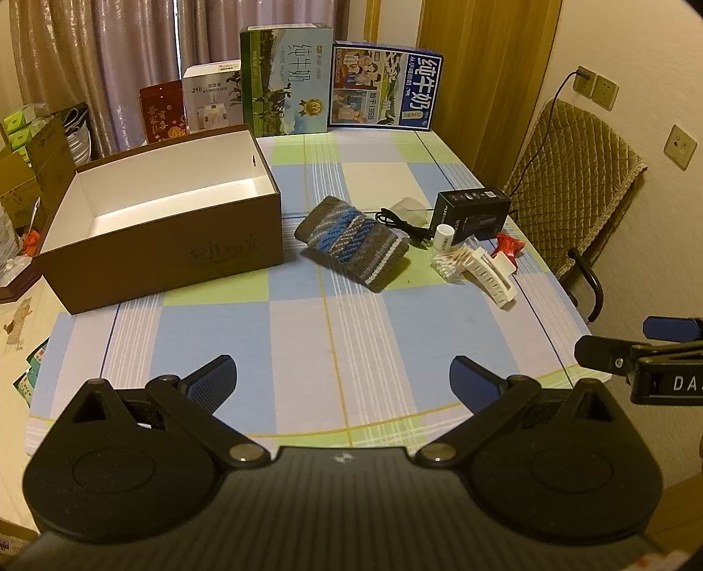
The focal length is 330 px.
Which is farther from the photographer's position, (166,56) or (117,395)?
(166,56)

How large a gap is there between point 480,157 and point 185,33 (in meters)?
1.38

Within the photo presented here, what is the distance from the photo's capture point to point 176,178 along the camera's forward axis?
1.706 ft

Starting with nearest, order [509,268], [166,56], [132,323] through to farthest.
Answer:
[132,323] → [509,268] → [166,56]

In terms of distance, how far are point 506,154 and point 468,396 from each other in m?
1.19

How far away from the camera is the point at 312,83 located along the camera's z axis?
0.64 meters

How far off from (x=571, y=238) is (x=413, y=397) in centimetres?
79.4

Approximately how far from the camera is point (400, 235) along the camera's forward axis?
18.43 inches

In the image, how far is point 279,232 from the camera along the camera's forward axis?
1.341 ft

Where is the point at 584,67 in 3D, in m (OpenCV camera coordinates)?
(0.733, -0.643, 0.628)

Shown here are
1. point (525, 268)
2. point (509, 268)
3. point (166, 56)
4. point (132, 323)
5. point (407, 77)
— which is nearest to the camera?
point (132, 323)

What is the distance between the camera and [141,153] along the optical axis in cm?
45.3

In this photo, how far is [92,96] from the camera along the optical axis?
1067mm

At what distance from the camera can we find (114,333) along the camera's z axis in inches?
13.52

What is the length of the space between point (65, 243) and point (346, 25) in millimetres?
1522

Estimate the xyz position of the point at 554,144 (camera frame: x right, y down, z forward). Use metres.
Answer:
(0.656, -0.420, 0.799)

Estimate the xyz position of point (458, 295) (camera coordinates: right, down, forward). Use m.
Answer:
(0.159, 0.022, 0.432)

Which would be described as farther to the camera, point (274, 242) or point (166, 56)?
point (166, 56)

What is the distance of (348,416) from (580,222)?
86.5 centimetres

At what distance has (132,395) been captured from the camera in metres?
0.08

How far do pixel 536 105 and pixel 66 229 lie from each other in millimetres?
1334

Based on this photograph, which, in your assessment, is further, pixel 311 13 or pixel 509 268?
pixel 311 13

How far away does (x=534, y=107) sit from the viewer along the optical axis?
89.3cm
